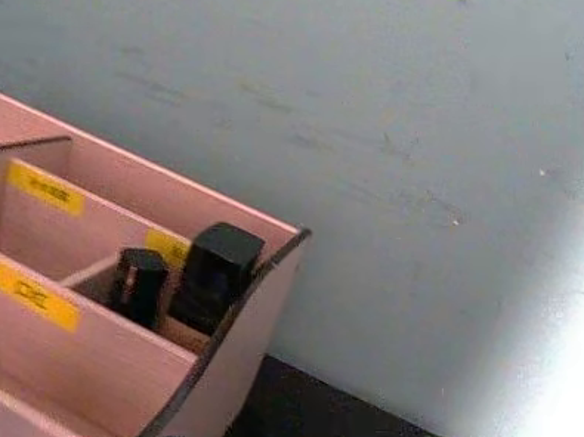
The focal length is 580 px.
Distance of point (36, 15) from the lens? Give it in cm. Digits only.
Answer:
45.2
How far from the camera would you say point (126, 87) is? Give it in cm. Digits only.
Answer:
44.8
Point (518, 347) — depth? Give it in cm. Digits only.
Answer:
41.7
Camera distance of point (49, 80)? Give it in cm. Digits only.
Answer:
46.4
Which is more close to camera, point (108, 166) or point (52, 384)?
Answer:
point (52, 384)
